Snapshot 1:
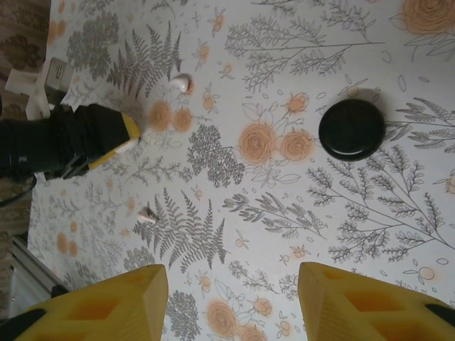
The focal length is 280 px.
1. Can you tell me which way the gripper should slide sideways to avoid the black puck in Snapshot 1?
Left
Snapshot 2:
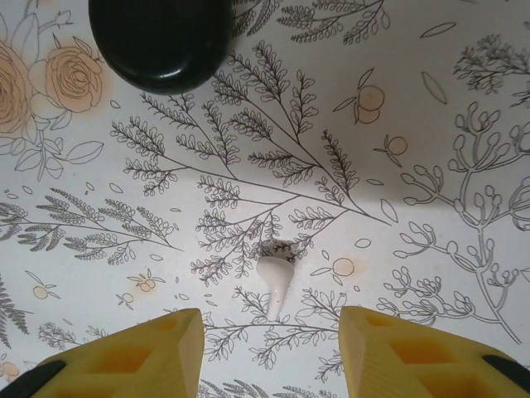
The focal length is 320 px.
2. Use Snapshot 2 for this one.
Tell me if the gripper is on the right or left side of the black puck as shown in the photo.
Right
